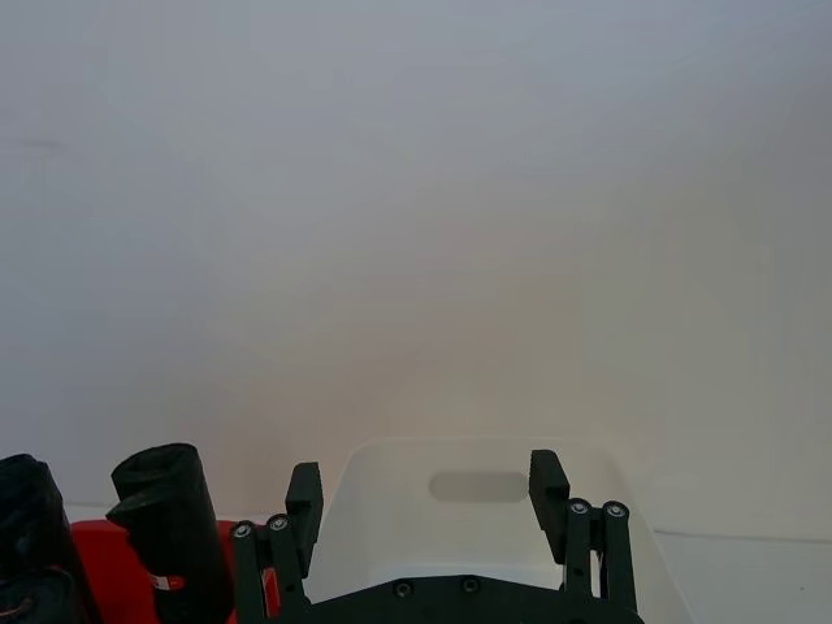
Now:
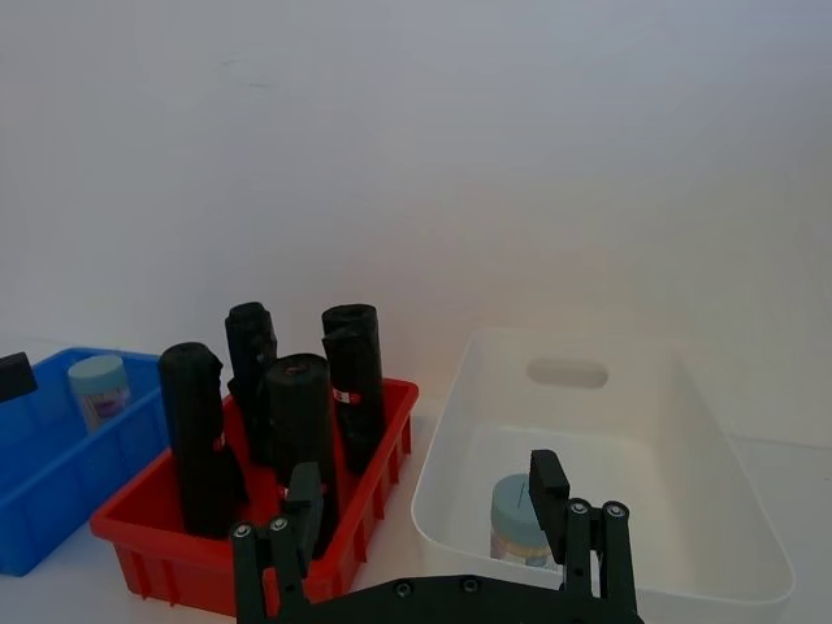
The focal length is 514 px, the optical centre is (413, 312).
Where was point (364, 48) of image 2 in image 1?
[174, 93]
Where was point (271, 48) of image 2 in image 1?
[50, 97]
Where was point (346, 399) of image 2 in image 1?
[164, 585]
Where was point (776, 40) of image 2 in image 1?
[675, 68]
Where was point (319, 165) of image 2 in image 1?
[136, 244]
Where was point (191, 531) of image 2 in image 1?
out of view
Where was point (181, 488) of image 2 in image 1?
out of view
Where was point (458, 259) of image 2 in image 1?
[328, 350]
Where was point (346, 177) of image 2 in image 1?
[173, 257]
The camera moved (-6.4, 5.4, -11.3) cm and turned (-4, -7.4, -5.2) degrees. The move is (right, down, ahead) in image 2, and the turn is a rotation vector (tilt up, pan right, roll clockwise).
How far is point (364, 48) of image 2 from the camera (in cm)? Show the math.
Match in image 1: (174, 93)
Lens distortion: small
Without the rotation = (174, 93) rotated by (4, 7.4, 5.2) degrees = (266, 43)
Shift in x = 266 - 364 = -98 px
Pixels from centre = 266 - 413 = -147 px
Depth = (focal length · move right - pixels from centre · move ahead) / shift = (514 · (-6.4) - (-147) · (-11.3)) / (-98) = (-3289.6 - 1661.1) / (-98) = -4950.7 / (-98) = 50.5 cm
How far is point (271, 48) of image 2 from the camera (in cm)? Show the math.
Match in image 1: (50, 97)
Lens distortion: small
Without the rotation = (50, 97) rotated by (4, 7.4, 5.2) degrees = (153, 44)
Shift in x = 153 - 271 = -118 px
Pixels from centre = 153 - 413 = -260 px
Depth = (focal length · move right - pixels from centre · move ahead) / shift = (514 · (-6.4) - (-260) · (-11.3)) / (-118) = (-3289.6 - 2938) / (-118) = -6227.6 / (-118) = 52.8 cm
